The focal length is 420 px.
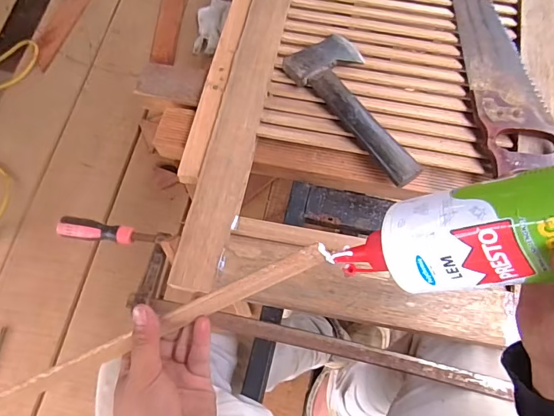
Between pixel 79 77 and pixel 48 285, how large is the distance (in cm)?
58.2

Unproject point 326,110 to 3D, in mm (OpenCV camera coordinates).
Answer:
(78, -147, 632)

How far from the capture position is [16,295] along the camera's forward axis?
101.2 cm

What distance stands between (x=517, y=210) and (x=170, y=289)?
434 mm

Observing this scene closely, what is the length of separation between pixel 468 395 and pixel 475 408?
16 mm

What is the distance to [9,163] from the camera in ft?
3.723

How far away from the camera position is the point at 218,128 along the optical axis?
2.035 feet

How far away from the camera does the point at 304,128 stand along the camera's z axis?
0.628 meters

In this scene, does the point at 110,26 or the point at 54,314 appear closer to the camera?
the point at 54,314

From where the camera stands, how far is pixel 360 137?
0.588 metres

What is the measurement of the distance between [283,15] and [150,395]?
60.1 cm

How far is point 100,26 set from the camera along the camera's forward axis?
129.0 cm

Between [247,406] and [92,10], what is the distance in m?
1.261

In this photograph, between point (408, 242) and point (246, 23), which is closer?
point (408, 242)

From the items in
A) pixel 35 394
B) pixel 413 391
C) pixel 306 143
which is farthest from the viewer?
pixel 35 394

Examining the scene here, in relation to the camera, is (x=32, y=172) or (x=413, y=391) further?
(x=32, y=172)

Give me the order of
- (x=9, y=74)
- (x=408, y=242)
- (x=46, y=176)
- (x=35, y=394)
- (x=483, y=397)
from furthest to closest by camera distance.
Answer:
(x=9, y=74) > (x=46, y=176) > (x=35, y=394) > (x=483, y=397) > (x=408, y=242)

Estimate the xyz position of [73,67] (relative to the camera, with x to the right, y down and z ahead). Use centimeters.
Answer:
(-56.3, -39.3, 123.9)

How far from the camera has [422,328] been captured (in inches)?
19.49

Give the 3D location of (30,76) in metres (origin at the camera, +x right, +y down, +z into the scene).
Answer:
(-0.679, -0.363, 1.239)

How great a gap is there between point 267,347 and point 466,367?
0.268 m

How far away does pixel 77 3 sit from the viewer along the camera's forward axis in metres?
1.326

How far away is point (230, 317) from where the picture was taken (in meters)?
0.535
